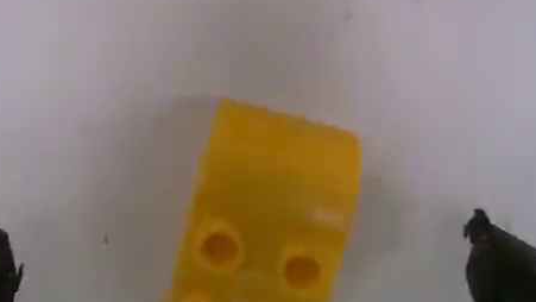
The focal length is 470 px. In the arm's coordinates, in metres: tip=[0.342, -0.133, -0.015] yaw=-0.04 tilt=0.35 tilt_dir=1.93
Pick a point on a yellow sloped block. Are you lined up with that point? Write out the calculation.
Yellow sloped block: at (265, 234)
Where the gripper would land: (242, 252)
Gap right in the picture ≈ 0.006 m
Gap up in the picture ≈ 0.009 m
Picture right, in the arm's axes = (cos(yaw), sin(yaw)) = (cos(-0.04), sin(-0.04)) = (0.999, -0.040)
Picture up, in the arm's axes = (-sin(yaw), cos(yaw)) = (0.040, 0.999)
Move = gap right × picture right + gap up × picture up = 0.006 × (0.999, -0.040) + 0.009 × (0.040, 0.999) = (0.006, 0.009) m
Goal = tip + move = (0.342, -0.133) + (0.006, 0.009) = (0.348, -0.124) m
Length of the move = √(0.006² + 0.009²) = 0.011 m
Lined up (within 0.02 m)? 0.011 < 0.02, so yes
